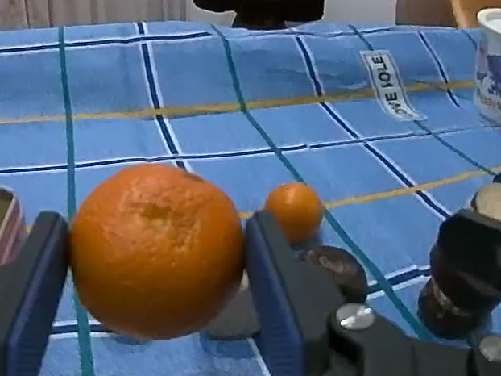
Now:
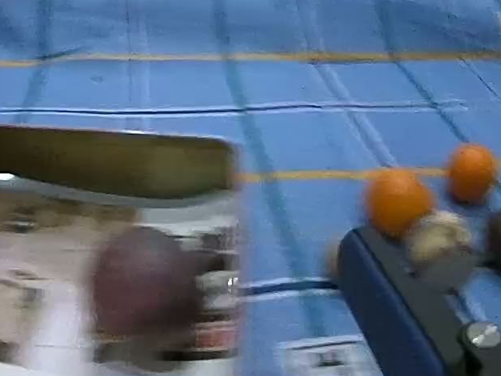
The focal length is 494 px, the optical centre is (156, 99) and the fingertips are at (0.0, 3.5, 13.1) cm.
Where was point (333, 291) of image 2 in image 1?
[110, 334]
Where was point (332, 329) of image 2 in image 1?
[104, 371]
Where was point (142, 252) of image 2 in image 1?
out of view
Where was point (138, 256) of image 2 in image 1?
out of view
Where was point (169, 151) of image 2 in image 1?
out of view
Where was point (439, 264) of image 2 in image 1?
[232, 308]
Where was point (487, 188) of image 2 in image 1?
[315, 227]
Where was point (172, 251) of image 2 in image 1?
out of view
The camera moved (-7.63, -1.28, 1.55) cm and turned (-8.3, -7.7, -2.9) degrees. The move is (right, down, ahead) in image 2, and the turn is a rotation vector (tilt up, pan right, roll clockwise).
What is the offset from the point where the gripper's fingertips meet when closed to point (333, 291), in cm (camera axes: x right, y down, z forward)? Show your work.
Same point in image 1: (110, 334)
Lens distortion: too large to triangulate
Depth ≈ 20.6 cm
Right of the camera ≈ 8.2 cm
Down from the camera ≈ 8.9 cm
From the fingertips = (right, down, depth) - fingertips = (8.2, 8.9, 20.6) - (0.0, 3.5, 13.1) = (8.2, 5.4, 7.5) cm
If I closed now, would that point be between the fingertips? no
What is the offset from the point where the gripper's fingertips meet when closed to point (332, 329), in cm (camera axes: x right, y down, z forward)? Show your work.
Same point in image 1: (104, 371)
Lens distortion: too large to triangulate
Depth ≈ 18.7 cm
Right of the camera ≈ 7.6 cm
Down from the camera ≈ 9.9 cm
From the fingertips = (right, down, depth) - fingertips = (7.6, 9.9, 18.7) - (0.0, 3.5, 13.1) = (7.6, 6.4, 5.6) cm
If I closed now, would that point be between the fingertips? no
